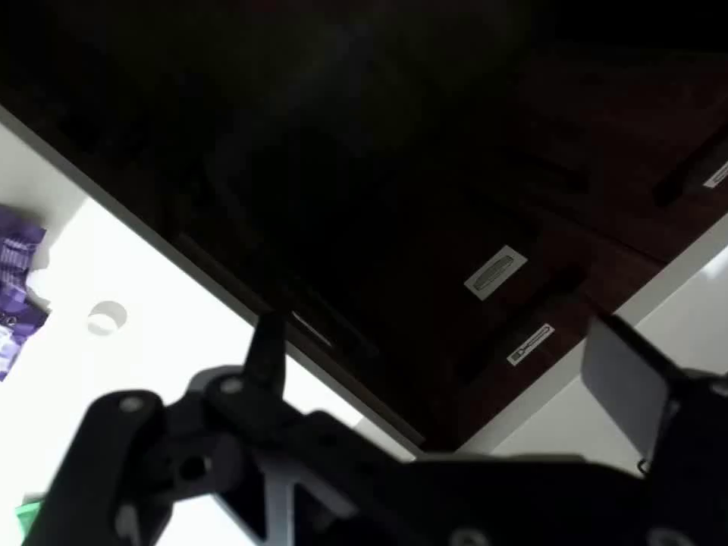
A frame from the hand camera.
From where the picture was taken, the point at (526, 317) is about eighty-four centimetres away.
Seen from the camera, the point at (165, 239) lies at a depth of fifty-one centimetres.
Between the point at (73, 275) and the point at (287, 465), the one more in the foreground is the point at (287, 465).
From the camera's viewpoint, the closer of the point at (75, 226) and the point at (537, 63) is the point at (75, 226).
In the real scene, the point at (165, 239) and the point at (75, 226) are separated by nine centimetres, point to point.
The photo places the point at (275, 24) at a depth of one hundred twenty-eight centimetres.
